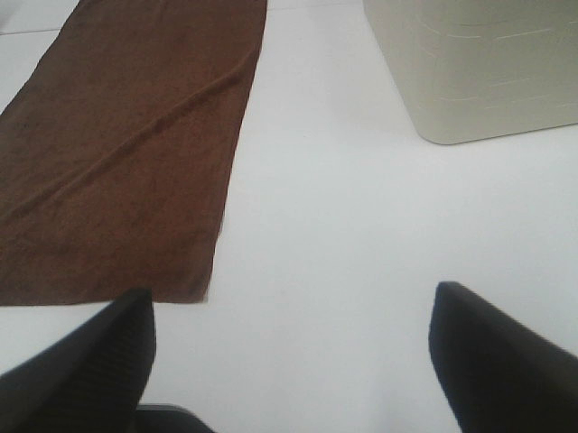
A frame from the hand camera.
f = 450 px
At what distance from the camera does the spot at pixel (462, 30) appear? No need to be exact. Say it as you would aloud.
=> three hundred sixty-two millimetres
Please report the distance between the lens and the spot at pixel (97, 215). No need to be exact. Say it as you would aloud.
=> four hundred seventy millimetres
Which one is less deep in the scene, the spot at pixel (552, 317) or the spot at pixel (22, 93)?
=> the spot at pixel (552, 317)
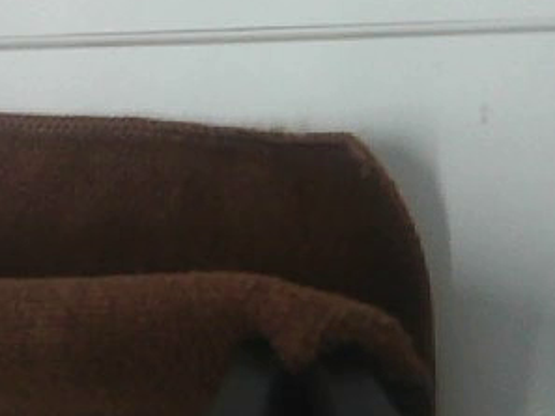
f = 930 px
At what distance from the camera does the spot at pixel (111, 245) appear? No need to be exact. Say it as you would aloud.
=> two hundred three millimetres
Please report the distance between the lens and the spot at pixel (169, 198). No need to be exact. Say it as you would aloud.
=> two hundred two millimetres
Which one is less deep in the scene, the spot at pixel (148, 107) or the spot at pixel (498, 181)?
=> the spot at pixel (498, 181)
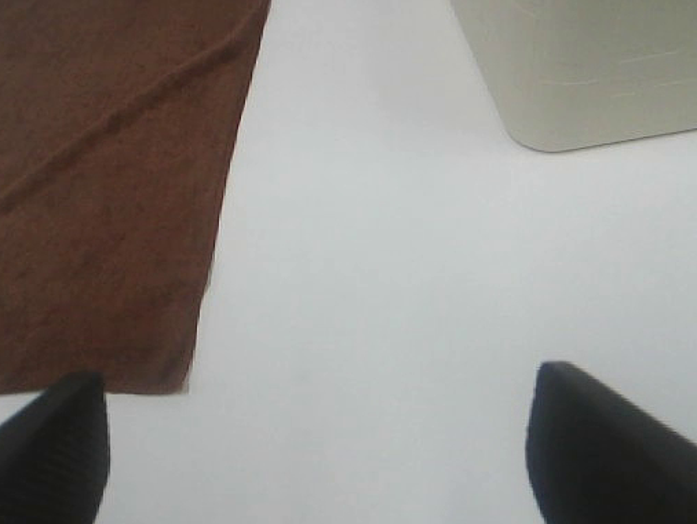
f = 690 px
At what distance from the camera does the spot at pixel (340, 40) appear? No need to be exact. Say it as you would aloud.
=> five hundred eighty-two millimetres
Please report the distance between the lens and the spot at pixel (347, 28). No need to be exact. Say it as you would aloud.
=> five hundred ninety-one millimetres
